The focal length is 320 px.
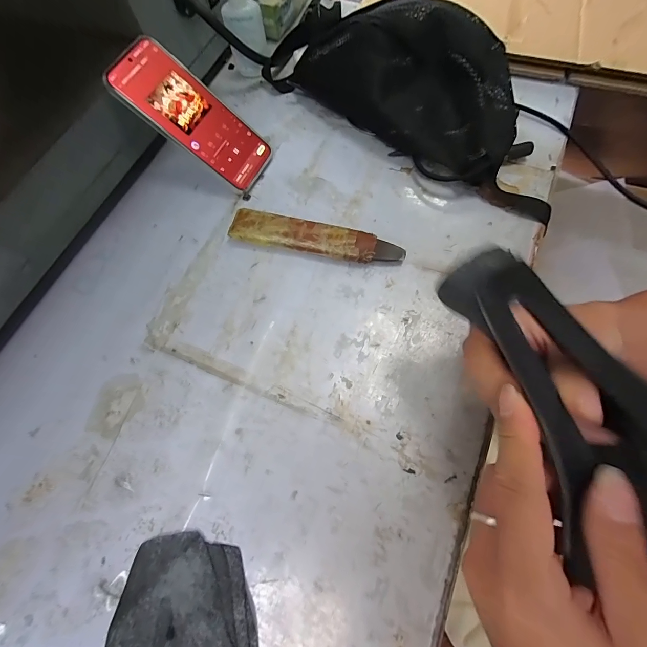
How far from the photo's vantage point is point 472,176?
344 millimetres

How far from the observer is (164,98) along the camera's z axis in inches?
13.05

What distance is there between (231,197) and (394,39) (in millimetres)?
237

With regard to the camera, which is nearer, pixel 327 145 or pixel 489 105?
pixel 489 105

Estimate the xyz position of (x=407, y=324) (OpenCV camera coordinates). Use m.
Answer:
(0.084, 0.001, 0.316)

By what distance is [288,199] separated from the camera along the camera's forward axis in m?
0.374

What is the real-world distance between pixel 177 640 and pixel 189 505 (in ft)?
0.280

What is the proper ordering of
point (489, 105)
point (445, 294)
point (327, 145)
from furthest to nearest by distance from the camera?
point (327, 145)
point (489, 105)
point (445, 294)

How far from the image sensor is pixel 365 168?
382mm

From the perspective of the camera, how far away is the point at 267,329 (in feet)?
1.053

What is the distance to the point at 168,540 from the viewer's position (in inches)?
10.12

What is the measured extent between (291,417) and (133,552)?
16.4cm

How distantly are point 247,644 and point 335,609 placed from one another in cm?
6.8

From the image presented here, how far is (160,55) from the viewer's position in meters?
0.333

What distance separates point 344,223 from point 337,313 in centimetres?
11.1

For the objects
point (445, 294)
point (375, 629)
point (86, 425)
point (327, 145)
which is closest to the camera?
point (445, 294)

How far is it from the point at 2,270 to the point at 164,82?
0.245 metres

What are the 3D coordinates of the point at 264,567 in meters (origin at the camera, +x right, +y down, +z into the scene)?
(-0.047, 0.197, 0.254)

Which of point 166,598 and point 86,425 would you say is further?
point 86,425

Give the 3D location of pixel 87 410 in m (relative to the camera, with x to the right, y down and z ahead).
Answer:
(-0.224, 0.082, 0.300)

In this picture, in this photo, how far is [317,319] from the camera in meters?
0.323

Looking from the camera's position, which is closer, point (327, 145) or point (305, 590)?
point (305, 590)

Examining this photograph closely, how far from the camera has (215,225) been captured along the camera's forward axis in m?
0.369
